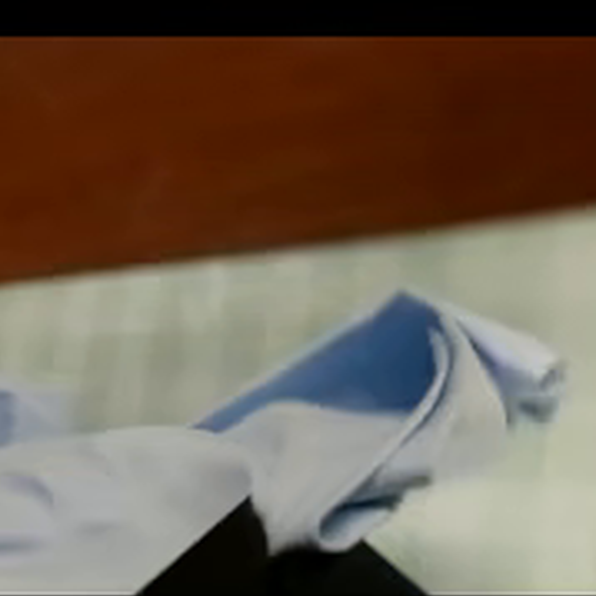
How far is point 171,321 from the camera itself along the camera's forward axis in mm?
673

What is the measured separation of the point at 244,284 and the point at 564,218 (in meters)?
0.256

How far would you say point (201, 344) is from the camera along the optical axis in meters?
0.651

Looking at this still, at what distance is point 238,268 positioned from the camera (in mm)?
657

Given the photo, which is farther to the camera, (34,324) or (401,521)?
(34,324)

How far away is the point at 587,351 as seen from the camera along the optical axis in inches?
20.12

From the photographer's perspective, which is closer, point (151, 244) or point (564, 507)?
point (564, 507)

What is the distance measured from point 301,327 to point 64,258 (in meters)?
0.272

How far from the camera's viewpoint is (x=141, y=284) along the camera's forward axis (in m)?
0.702

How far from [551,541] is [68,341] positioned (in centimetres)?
46.2

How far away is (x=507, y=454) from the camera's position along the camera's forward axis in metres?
0.516

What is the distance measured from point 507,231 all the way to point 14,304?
0.488 m

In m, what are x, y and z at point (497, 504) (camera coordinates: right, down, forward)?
(0.134, 0.139, 0.509)

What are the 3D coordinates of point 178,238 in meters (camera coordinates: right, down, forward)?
(-0.106, -0.053, 0.675)

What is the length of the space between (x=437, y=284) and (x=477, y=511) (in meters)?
0.165

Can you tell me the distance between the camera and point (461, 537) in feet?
1.679

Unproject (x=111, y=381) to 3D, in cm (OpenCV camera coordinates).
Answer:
(-16.9, 7.5, 68.2)

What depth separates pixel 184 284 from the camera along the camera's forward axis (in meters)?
0.678

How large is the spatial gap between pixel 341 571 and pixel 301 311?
1.571ft

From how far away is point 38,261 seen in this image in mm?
756
